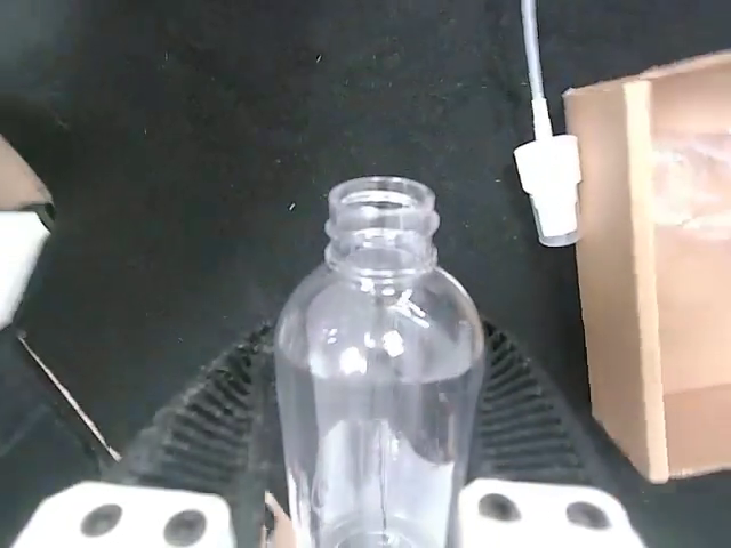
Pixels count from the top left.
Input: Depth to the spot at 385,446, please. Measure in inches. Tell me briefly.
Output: Around 4.0 inches.
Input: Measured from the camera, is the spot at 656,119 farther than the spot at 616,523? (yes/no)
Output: Yes.
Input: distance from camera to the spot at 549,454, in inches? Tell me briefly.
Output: Depth: 3.4 inches.
